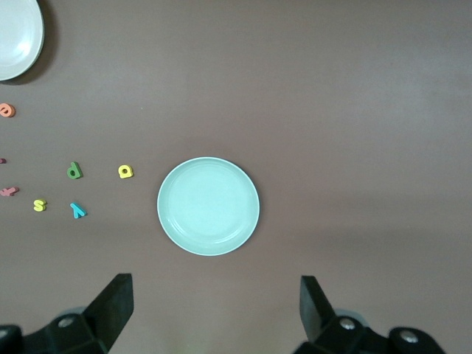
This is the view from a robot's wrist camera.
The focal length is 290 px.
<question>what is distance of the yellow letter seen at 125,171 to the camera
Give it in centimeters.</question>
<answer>It's roughly 57.2 centimeters from the lens.</answer>
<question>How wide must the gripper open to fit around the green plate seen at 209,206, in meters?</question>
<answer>Looks like 0.200 meters.</answer>
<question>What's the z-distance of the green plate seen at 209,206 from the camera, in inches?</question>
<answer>Approximately 22.5 inches.</answer>
